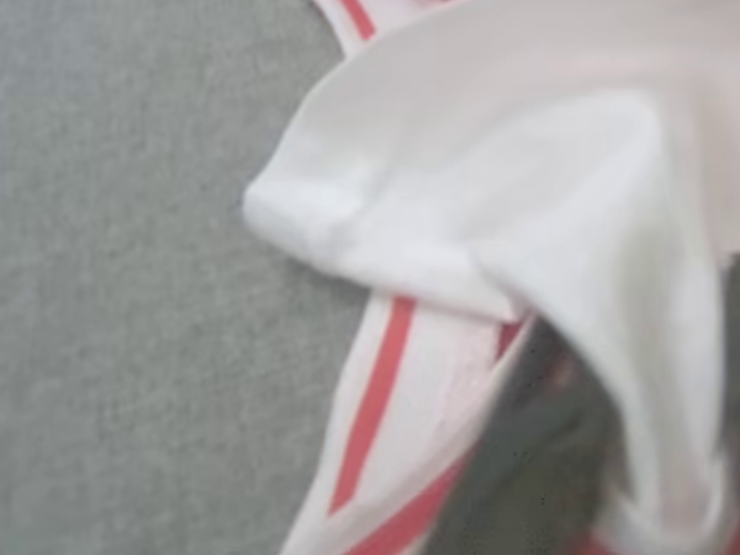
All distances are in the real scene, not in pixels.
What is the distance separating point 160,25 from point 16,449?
0.095m

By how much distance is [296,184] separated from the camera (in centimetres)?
13.8

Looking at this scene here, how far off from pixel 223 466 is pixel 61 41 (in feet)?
0.373

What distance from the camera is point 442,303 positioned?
120 millimetres

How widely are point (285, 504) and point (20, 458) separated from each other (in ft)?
0.132

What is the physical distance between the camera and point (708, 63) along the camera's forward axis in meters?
0.107

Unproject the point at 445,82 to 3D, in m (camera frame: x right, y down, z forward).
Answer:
(0.009, -0.026, 0.120)

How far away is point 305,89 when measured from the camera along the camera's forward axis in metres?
0.176

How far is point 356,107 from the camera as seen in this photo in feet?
0.417

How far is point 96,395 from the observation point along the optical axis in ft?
0.488

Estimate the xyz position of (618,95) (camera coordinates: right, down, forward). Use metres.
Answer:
(0.031, -0.023, 0.108)

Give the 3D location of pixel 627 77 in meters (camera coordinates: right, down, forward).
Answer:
(0.032, -0.026, 0.110)

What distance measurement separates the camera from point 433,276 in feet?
0.397

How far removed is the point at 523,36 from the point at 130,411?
0.079 m

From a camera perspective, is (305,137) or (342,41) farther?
(342,41)

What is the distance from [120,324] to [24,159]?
0.160 feet

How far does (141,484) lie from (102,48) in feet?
0.336

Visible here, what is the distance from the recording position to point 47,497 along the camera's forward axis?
142 mm

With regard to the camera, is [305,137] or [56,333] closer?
[305,137]

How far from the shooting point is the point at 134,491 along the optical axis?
0.453 ft
